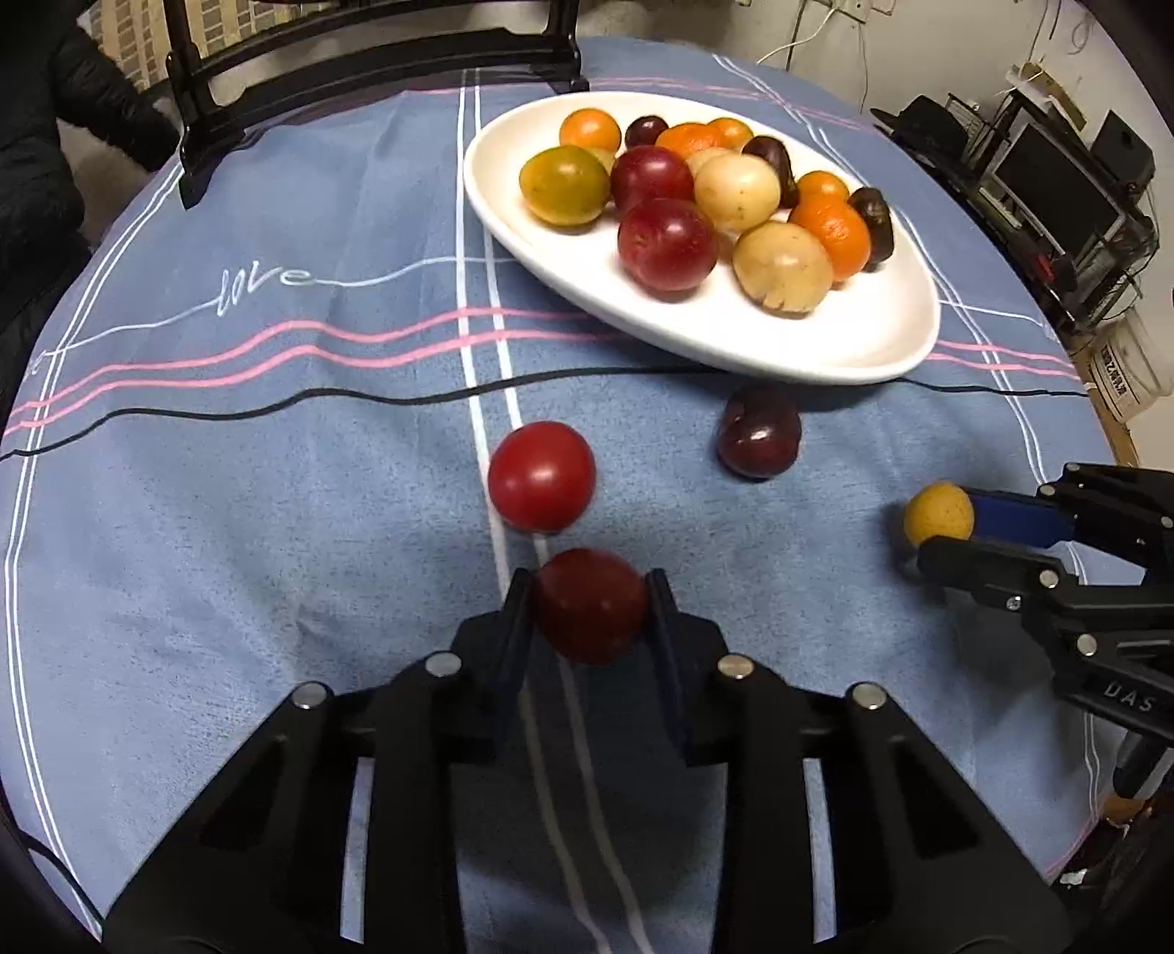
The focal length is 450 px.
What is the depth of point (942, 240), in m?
0.252
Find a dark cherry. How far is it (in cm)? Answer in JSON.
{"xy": [760, 435], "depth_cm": 13.7}
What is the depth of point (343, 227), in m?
0.186
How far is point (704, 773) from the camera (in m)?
0.107
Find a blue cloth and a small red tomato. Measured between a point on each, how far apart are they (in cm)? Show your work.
Blue cloth: at (365, 538), depth ≈ 12.6 cm
Small red tomato: at (544, 468), depth ≈ 12.0 cm
Gap in the image plane ≈ 6.1 cm
Depth gap = 12.6 − 12.0 = 0.6 cm
Straight-line distance = √(gap in the image plane² + depth gap²) = √(6.1² + 0.6²) = 6.1 cm
